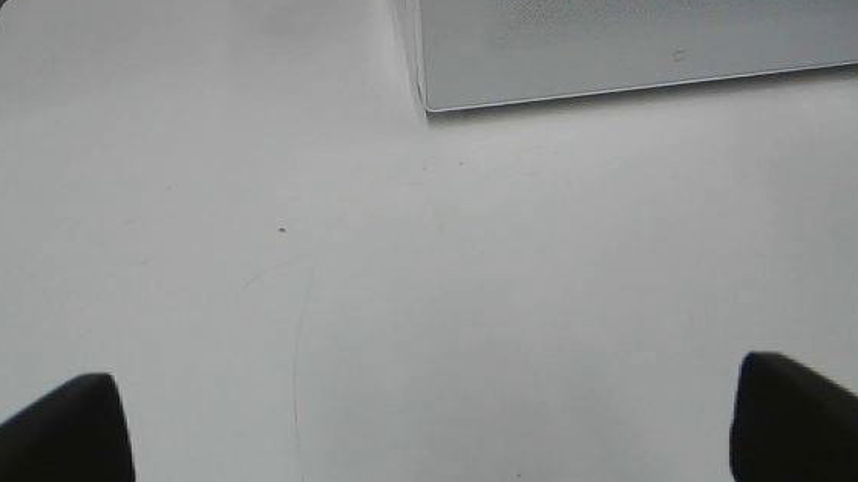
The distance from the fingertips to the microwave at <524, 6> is 376 mm.
